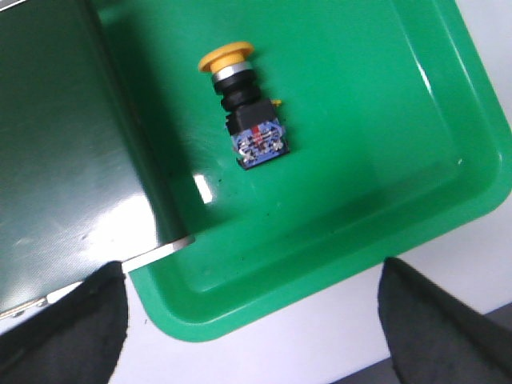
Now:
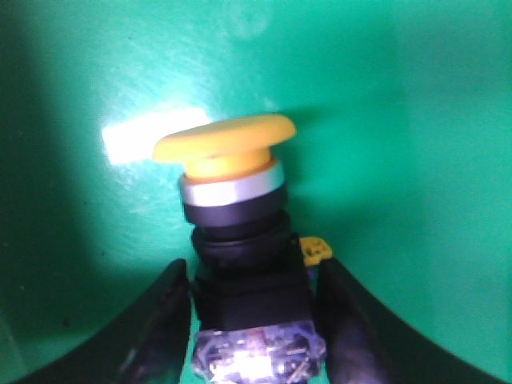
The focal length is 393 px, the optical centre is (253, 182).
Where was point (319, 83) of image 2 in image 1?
[268, 38]
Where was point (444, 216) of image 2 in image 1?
[337, 86]
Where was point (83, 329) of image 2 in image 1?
[178, 175]
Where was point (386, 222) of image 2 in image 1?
[311, 94]
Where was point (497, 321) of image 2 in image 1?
[375, 132]
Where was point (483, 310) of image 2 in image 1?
[367, 128]
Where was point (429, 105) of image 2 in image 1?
[317, 39]
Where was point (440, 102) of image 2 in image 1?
[322, 37]
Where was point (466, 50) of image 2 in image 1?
[327, 14]
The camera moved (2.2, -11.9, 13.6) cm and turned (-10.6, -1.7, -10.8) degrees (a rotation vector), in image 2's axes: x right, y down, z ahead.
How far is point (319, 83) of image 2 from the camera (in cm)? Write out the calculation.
Match in image 1: (268, 38)
Lens distortion: small
Without the rotation = (268, 38) rotated by (10.6, 1.7, 10.8) degrees = (318, -44)
Disparity in y = -44 - 83 = -127 px
Pixels from centre = -44 - 182 = -226 px
Depth = (focal length × move down - pixels from centre × move ahead) / disparity = (393 × (-11.9) - (-226) × 13.6) / (-127) = (-4676.7 - (-3073.6)) / (-127) = -1603.1 / (-127) = 12.6 cm
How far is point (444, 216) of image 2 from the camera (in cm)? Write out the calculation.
Match in image 1: (337, 86)
Lens distortion: small
Without the rotation = (337, 86) rotated by (10.6, 1.7, 10.8) degrees = (380, 24)
Disparity in y = 24 - 216 = -192 px
Pixels from centre = 24 - 182 = -158 px
Depth = (focal length × move down - pixels from centre × move ahead) / disparity = (393 × (-11.9) - (-158) × 13.6) / (-192) = (-4676.7 - (-2148.8)) / (-192) = -2527.9 / (-192) = 13.2 cm
